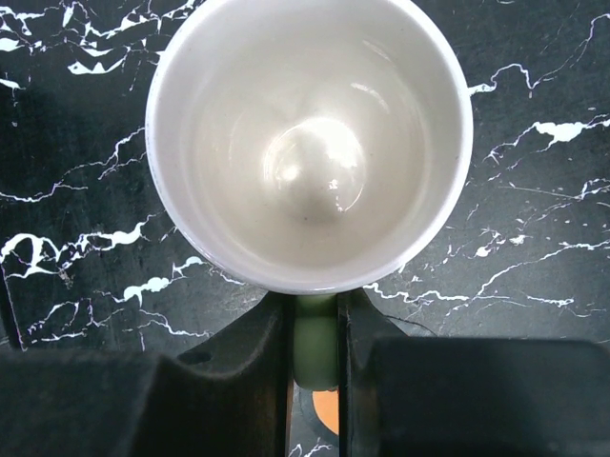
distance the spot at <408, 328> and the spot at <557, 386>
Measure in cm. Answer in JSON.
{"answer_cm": 21.7}

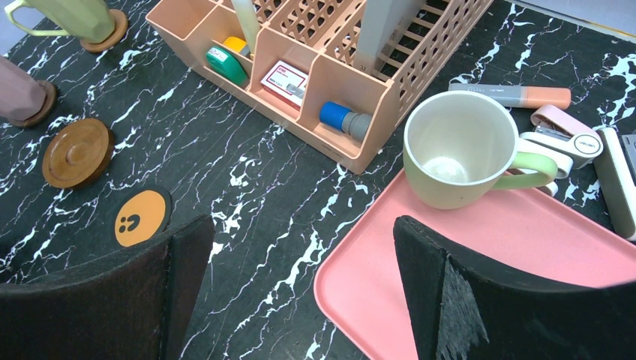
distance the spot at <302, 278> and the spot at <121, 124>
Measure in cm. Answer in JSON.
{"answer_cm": 35.7}

